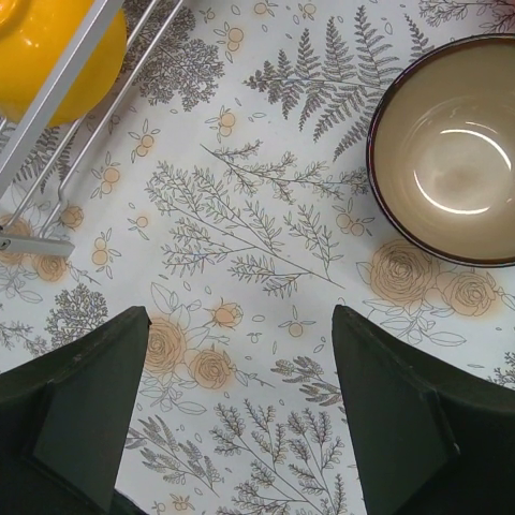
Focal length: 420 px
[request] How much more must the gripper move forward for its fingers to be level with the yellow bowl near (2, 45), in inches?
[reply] Approx. 5.7 inches
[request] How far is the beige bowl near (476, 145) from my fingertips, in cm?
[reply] Approx. 19.4 centimetres
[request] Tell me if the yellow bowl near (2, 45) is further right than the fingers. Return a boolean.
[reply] False
